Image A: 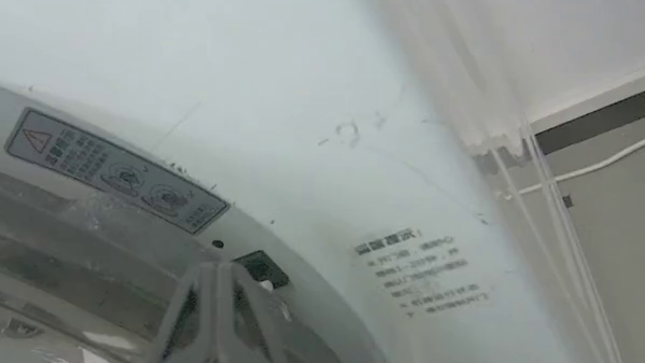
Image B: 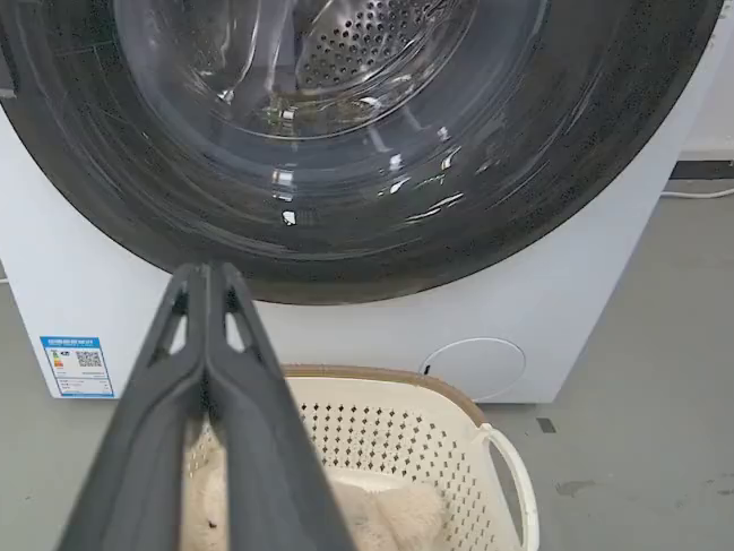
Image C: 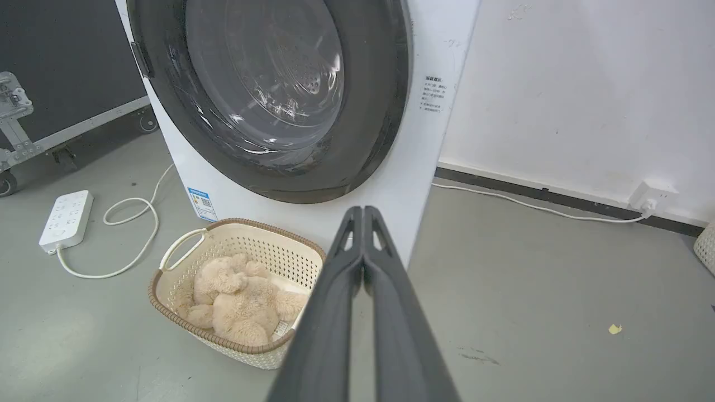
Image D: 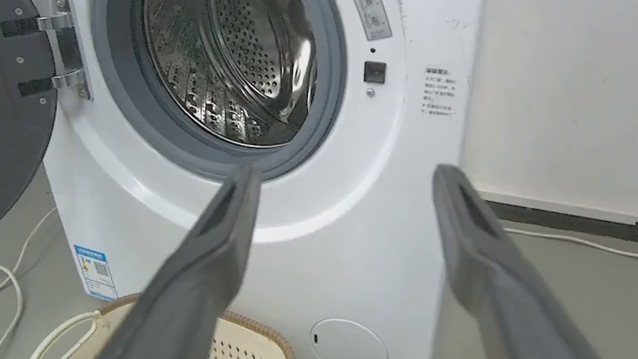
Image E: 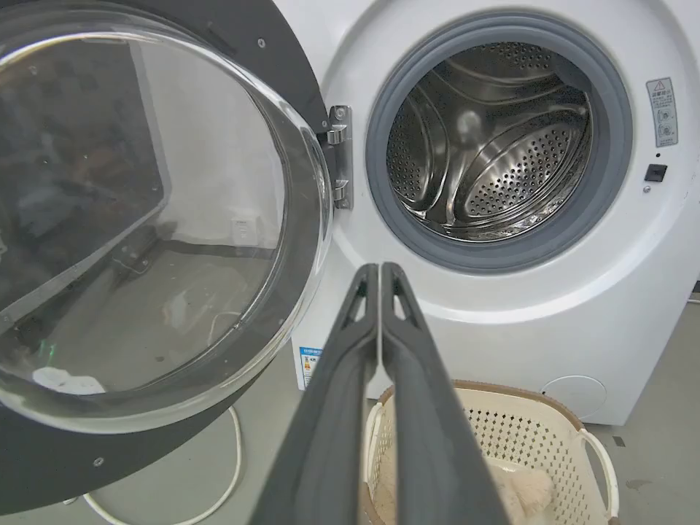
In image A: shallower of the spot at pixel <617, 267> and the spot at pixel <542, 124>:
spot at pixel <617, 267>
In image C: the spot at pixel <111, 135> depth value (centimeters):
122.4
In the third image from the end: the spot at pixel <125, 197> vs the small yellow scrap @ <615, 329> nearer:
small yellow scrap @ <615, 329>
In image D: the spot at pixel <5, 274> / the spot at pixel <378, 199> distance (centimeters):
83.1
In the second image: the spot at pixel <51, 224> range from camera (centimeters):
45.9
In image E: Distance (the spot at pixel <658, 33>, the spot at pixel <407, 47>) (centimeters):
27.7
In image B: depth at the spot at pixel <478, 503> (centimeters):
53.6
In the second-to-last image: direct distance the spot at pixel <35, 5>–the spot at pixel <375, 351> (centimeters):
61.4
